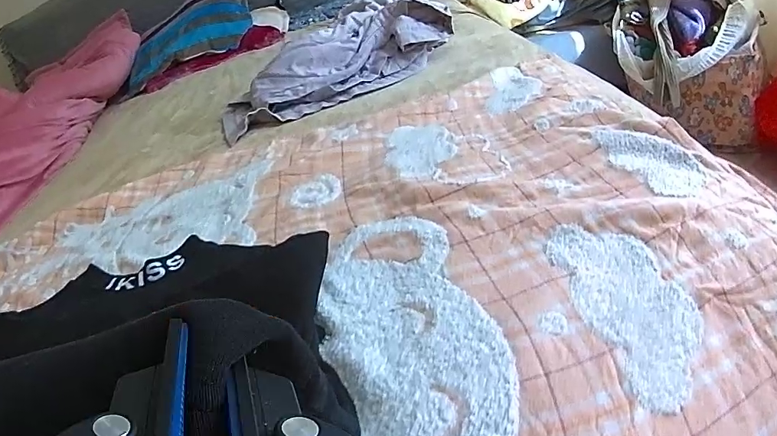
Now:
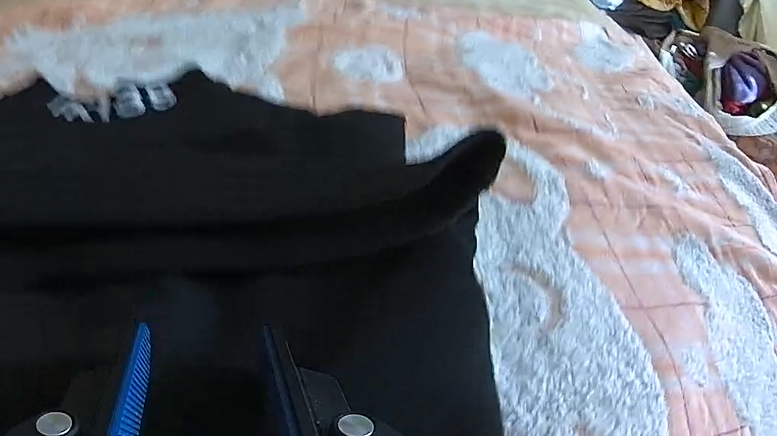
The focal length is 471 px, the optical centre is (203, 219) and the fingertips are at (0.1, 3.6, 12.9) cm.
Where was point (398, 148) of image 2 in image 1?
[322, 256]
